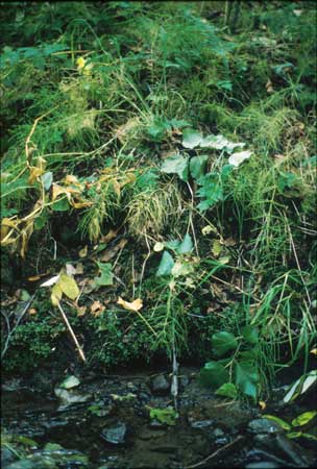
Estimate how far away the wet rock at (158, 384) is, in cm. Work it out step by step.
Endpoints: (150, 383), (169, 383)
Actual size ~ 7.6 cm
Apparent size = 169 - 150 = 19 px
Focal length ~ 550 px
Depth = focal length * actual size / apparent size = 550 * 7.6 / 19 = 220.0 cm
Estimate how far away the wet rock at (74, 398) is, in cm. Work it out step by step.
Endpoints: (59, 403), (91, 396)
Actual size ~ 12.1 cm
Apparent size = sqrt((91 - 59)**2 + (403 - 396)**2) = 33 px
Depth = focal length * actual size / apparent size = 550 * 12.1 / 33 = 201.7 cm
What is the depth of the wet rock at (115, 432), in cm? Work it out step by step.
Endpoints: (100, 433), (126, 433)
Actual size ~ 8.7 cm
Apparent size = 126 - 100 = 26 px
Depth = focal length * actual size / apparent size = 550 * 8.7 / 26 = 184.0 cm
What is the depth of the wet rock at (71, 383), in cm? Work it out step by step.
Endpoints: (60, 386), (79, 379)
Actual size ~ 7.8 cm
Apparent size = sqrt((79 - 60)**2 + (386 - 379)**2) = 20 px
Depth = focal length * actual size / apparent size = 550 * 7.8 / 20 = 214.5 cm
